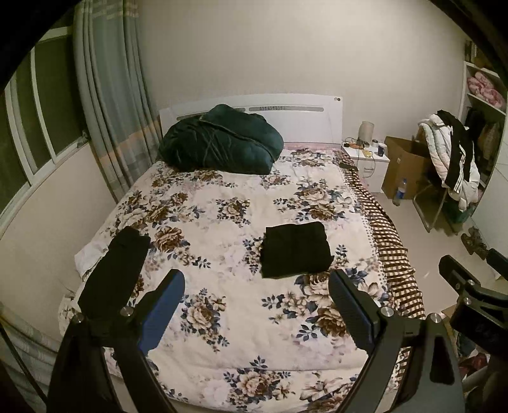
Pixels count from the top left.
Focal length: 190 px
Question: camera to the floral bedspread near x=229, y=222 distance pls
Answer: I'd estimate 37.8in.

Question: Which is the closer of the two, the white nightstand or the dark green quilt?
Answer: The dark green quilt is closer to the camera.

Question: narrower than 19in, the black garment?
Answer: yes

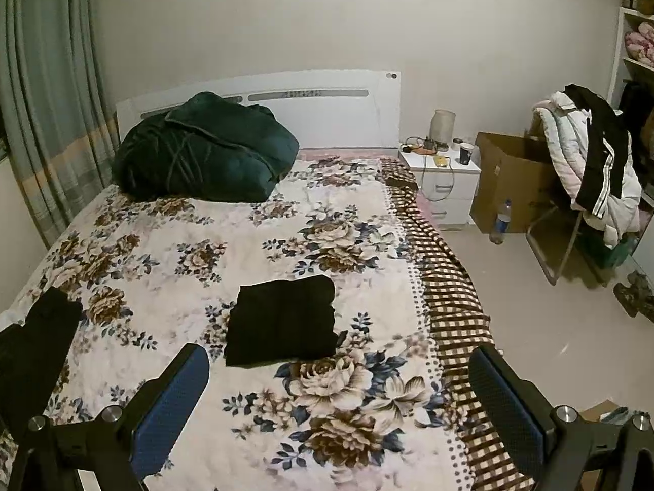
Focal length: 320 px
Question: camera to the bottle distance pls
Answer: I'd estimate 72.5in.

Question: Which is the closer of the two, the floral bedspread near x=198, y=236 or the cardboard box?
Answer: The floral bedspread is closer to the camera.

